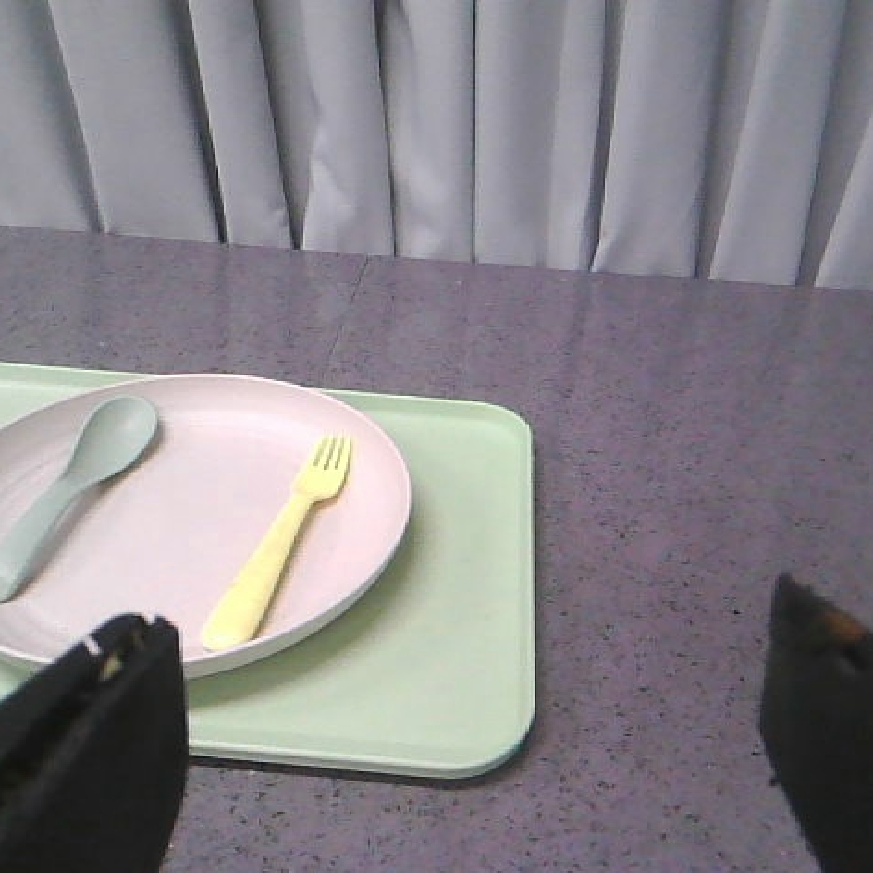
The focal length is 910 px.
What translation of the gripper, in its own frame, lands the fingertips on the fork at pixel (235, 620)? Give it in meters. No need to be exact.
left: 0.10 m, then down: 0.15 m, then forward: 0.25 m
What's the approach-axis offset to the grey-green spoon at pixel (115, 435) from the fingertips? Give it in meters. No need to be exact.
0.38 m
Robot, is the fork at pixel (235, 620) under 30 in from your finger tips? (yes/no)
yes
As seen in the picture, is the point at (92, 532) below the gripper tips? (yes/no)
no
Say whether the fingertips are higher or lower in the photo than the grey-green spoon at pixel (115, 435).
lower
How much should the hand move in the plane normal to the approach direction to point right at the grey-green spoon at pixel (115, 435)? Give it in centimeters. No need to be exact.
left: 19 cm, then down: 11 cm
